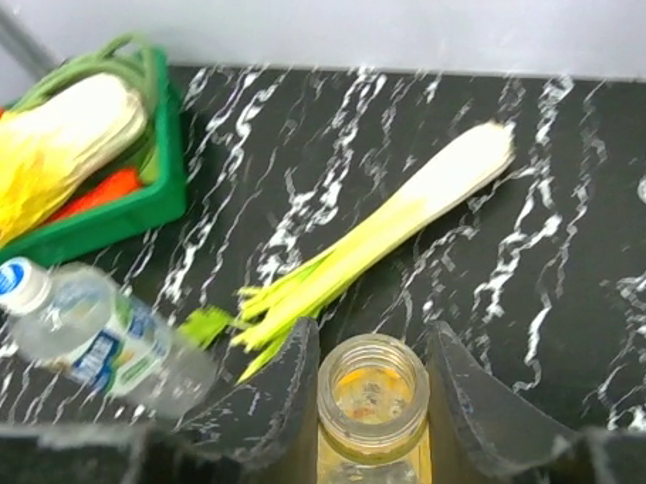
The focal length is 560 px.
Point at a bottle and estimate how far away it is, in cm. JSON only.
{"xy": [74, 324], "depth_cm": 35.8}
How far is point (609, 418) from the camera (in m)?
0.403
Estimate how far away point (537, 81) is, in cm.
58.5
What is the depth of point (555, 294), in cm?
46.1
